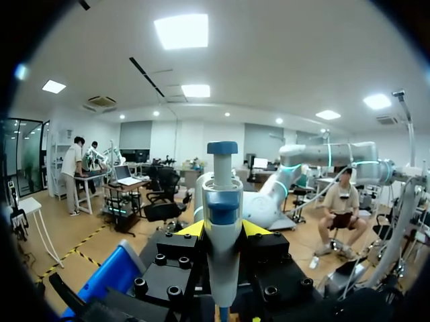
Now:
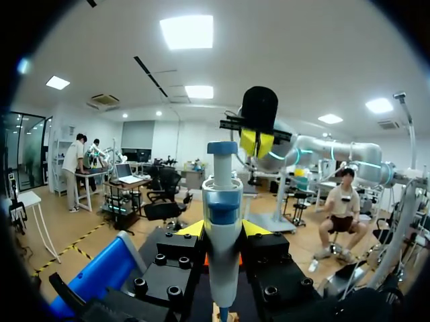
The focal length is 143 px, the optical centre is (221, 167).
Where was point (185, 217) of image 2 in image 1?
[185, 217]
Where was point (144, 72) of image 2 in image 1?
[139, 73]
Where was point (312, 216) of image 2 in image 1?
[312, 212]
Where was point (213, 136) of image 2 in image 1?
[211, 134]
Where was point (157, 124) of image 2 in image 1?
[155, 124]
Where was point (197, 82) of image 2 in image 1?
[194, 81]
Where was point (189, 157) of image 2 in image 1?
[187, 157]
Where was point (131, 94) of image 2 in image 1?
[127, 95]
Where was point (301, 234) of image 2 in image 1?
[301, 231]
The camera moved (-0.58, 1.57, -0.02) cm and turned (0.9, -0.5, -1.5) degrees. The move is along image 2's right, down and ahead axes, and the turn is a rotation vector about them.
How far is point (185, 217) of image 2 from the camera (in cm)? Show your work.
Same point in image 1: (185, 217)
Lens distortion: small
Corrected for the turn = (185, 217) rotated by (-0.9, 0.5, 1.5) degrees = (185, 218)
Parallax in y = 218 - 217 = 1 px, too small to triangulate
Estimated depth ≈ 268.2 cm
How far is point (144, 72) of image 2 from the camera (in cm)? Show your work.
Same point in image 1: (139, 73)
Lens distortion: too large to triangulate
Estimated depth ≈ 183.6 cm
